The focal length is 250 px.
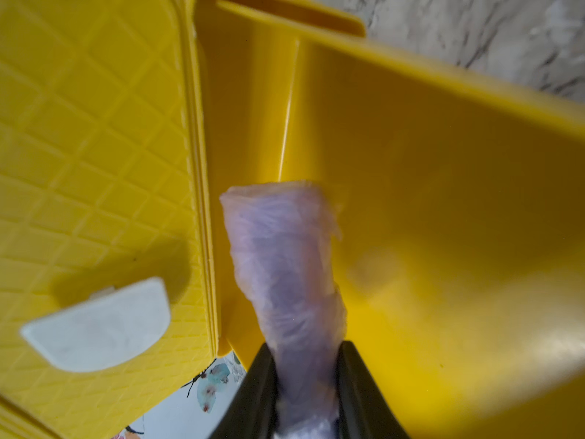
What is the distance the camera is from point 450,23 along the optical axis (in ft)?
0.27

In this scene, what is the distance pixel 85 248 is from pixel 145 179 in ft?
0.08

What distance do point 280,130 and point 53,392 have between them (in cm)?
14.4

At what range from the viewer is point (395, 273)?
11.9 cm

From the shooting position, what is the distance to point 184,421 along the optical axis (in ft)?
1.77

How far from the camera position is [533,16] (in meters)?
0.07

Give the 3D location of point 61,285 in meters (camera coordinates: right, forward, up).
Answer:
(-0.068, 0.075, -0.018)

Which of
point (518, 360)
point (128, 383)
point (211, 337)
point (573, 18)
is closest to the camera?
point (573, 18)

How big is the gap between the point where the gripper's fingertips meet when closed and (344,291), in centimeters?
6.4

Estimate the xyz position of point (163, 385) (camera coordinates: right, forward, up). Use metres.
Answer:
(-0.072, 0.141, -0.087)

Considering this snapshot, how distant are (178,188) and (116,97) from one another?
0.03 metres

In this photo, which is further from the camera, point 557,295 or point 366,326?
point 366,326

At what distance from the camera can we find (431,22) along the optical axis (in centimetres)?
8.5

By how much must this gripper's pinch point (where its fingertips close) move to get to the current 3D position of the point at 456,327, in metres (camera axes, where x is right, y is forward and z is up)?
(0.067, 0.008, 0.007)

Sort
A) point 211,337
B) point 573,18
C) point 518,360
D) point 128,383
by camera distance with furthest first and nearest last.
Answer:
point 211,337 > point 128,383 > point 518,360 > point 573,18

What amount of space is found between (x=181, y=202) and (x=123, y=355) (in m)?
0.06

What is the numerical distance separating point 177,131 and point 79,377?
0.321 ft

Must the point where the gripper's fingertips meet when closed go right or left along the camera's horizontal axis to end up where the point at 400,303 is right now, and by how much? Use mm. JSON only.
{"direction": "right", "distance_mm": 51}

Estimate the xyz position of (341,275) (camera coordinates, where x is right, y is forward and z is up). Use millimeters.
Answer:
(30, 151, -32)

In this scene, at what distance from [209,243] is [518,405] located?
0.14 meters

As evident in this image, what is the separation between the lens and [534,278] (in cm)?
7.7

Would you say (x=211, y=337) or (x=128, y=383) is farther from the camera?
(x=211, y=337)

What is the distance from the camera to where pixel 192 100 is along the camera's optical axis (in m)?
0.07

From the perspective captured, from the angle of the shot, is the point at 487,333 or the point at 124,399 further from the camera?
the point at 124,399

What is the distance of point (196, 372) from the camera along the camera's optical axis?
0.518 ft

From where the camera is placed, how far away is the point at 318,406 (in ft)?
0.23

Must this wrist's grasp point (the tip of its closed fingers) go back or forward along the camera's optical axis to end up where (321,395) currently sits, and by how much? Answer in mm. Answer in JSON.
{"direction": "back", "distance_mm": 24}
